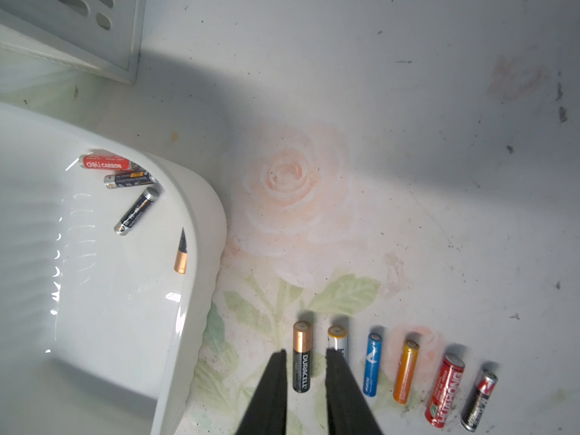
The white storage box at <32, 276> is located 9.3 inches from the end effector's fingertips.
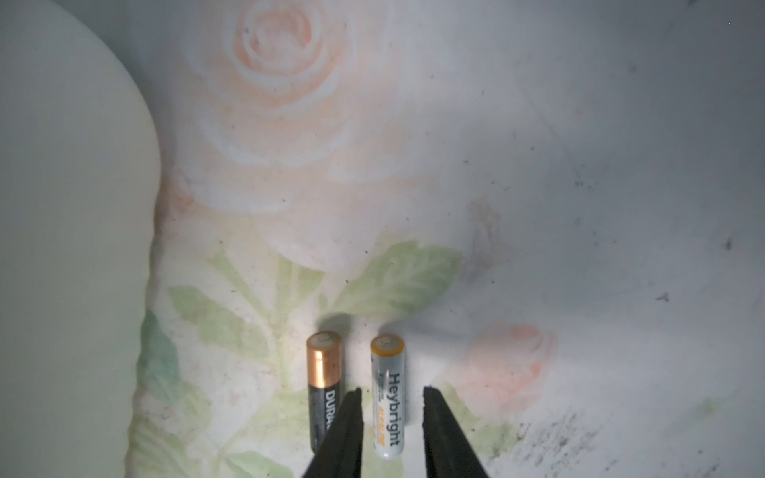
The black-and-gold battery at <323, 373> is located 1.0 inches from the end effector's fingertips.
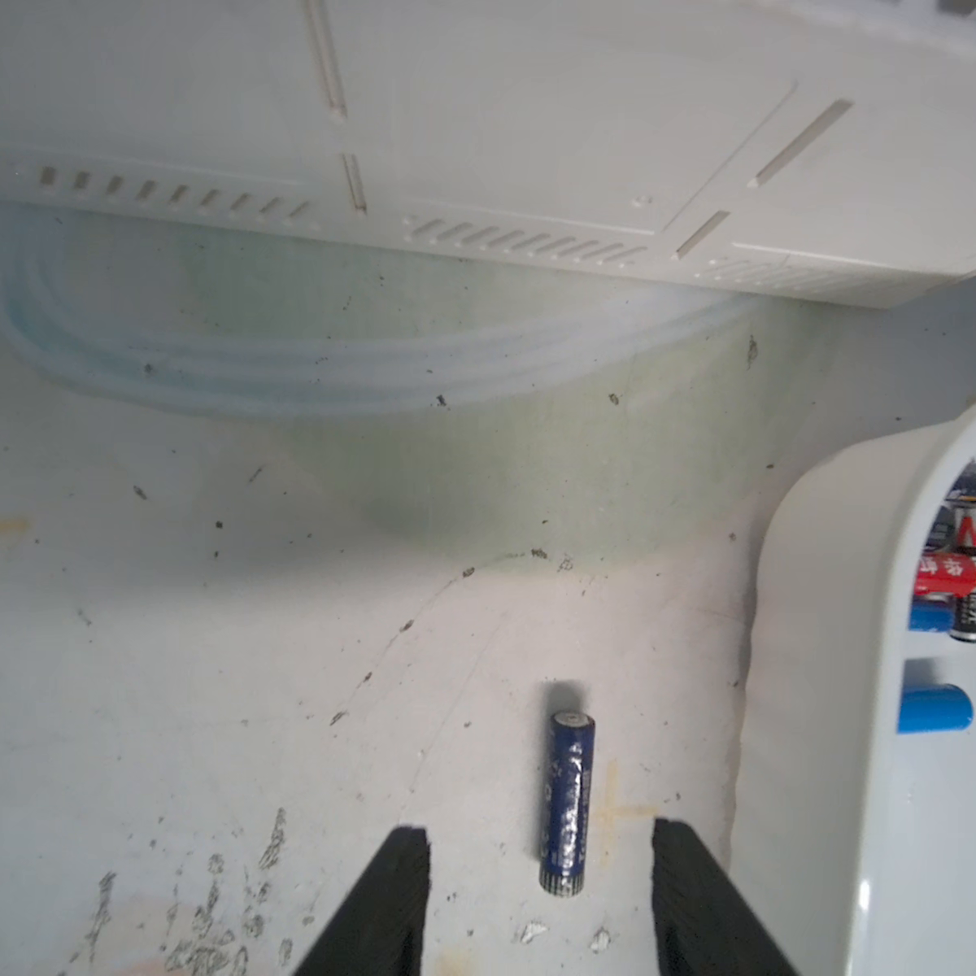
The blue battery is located 2.6 inches from the end effector's fingertips.
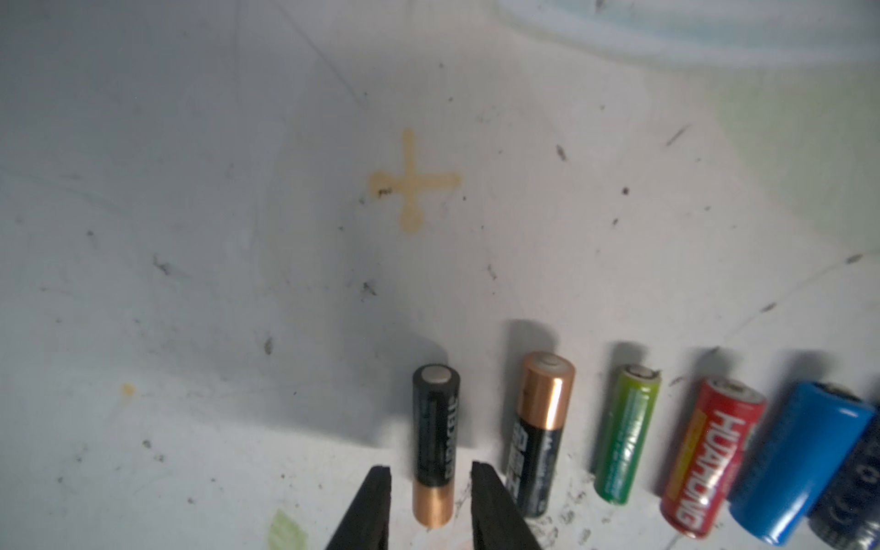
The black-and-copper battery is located 0.4 inches from the end effector's fingertips.
